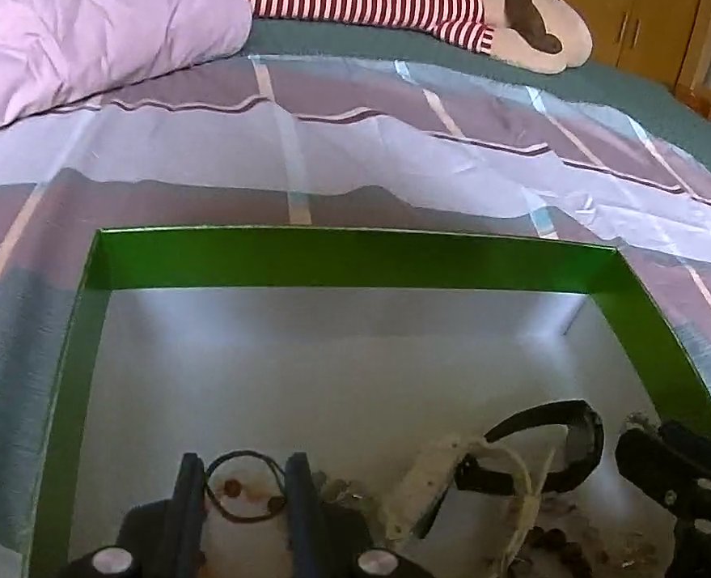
> Which lies at the greater depth: the pink quilt @ 15,30 or the point at 189,335?
the pink quilt @ 15,30
> What is the true 3D distance from the green box @ 345,253 to the point at 189,335 in inches?
about 3.4 inches
> distance from camera to the green box @ 345,253 in inches?
about 8.7 inches
